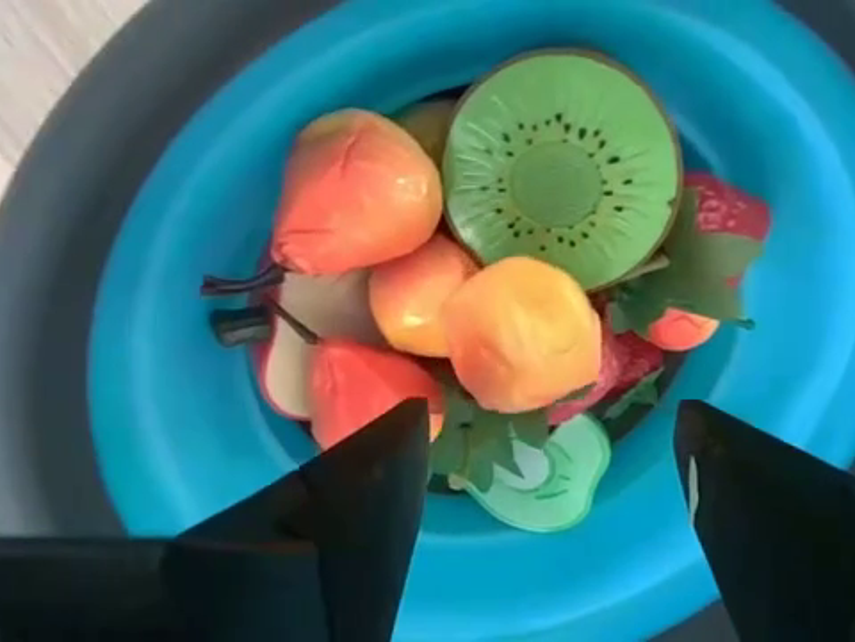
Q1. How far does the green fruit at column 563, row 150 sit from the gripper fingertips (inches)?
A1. The green fruit at column 563, row 150 is located 2.0 in from the end effector's fingertips.

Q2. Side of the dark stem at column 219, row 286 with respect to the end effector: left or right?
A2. In this image, the dark stem at column 219, row 286 sits on the gripper's left.

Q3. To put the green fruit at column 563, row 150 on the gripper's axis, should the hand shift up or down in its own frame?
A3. In the gripper's own frame, pointing straight at the green fruit at column 563, row 150 requires the gripper to move up.

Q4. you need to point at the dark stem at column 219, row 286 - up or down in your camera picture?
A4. In the gripper's camera frame, the direction toward the dark stem at column 219, row 286 is up.

